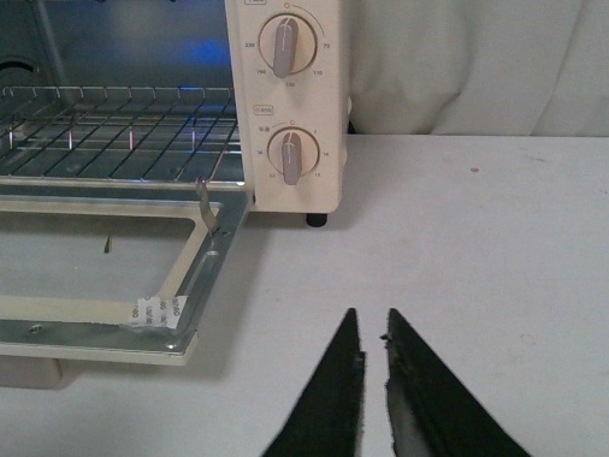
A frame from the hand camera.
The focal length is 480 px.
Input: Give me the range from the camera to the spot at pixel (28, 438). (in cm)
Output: 24.9 centimetres
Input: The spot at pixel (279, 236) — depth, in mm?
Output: 394 millimetres
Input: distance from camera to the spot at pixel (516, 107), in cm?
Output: 52.0 centimetres
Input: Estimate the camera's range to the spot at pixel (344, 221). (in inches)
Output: 16.2 inches
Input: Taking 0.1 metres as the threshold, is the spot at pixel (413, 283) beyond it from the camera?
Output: yes
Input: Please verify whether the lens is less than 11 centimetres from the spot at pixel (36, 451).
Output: no
